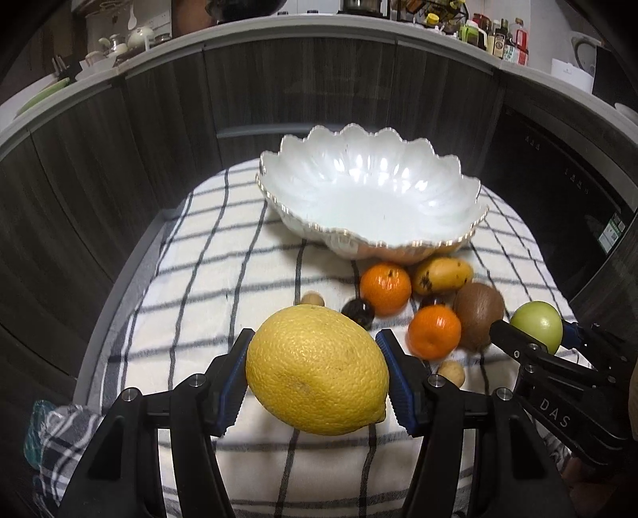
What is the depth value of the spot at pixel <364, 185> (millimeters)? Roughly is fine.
360
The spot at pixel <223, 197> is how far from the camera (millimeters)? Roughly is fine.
346
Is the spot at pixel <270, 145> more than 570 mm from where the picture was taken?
yep
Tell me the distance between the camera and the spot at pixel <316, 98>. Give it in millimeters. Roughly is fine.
643
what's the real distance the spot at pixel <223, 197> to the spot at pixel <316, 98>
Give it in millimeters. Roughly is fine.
548
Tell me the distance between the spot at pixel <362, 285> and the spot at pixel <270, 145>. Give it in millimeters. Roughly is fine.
750
